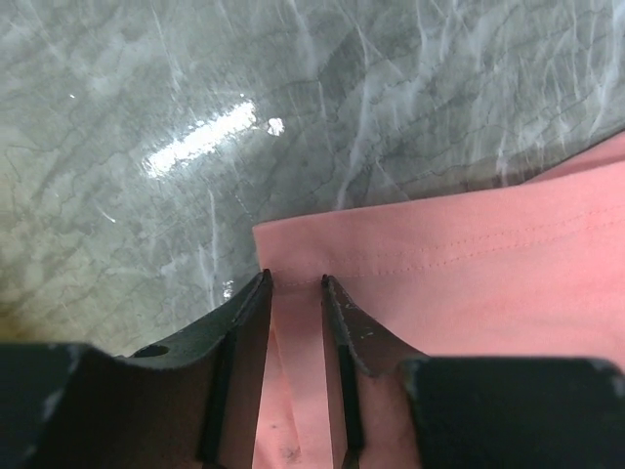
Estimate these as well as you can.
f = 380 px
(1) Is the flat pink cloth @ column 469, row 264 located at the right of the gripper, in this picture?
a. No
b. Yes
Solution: b
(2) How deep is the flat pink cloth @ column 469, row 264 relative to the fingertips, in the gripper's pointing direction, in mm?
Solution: 6mm
